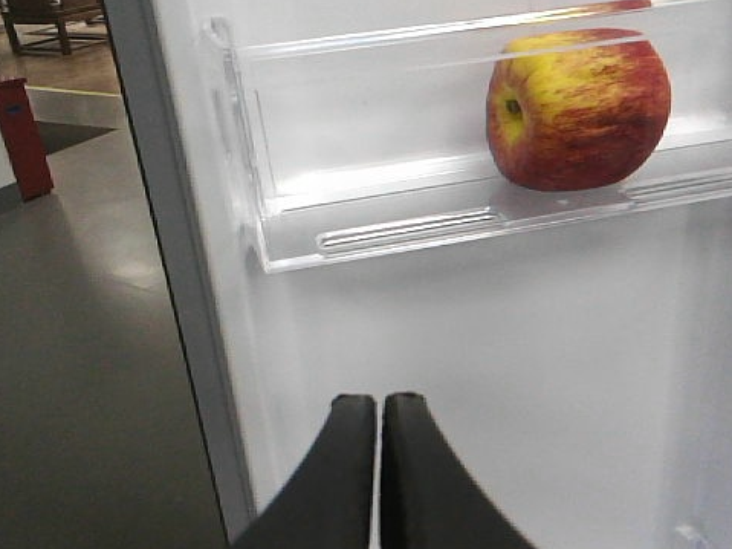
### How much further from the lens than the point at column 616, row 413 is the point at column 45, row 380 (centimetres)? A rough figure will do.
The gap is 160 centimetres.

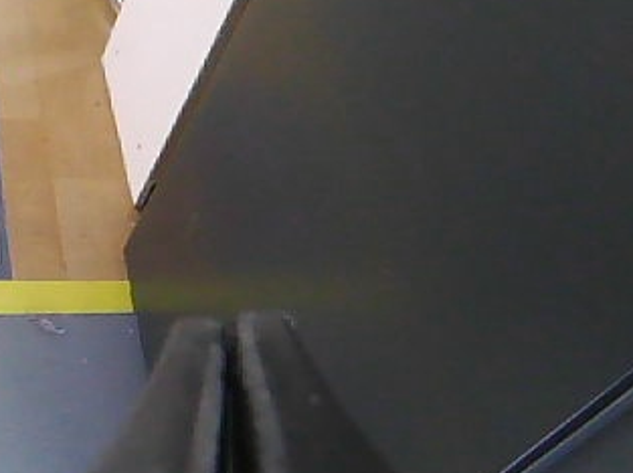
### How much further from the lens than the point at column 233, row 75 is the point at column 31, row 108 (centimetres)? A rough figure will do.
The gap is 46 centimetres.

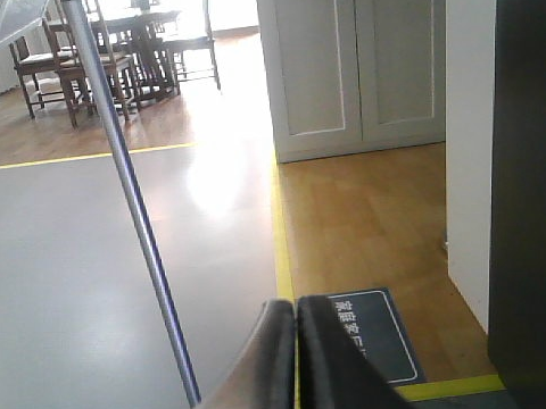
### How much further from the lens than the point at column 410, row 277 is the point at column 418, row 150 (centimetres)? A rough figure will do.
The gap is 107 centimetres.

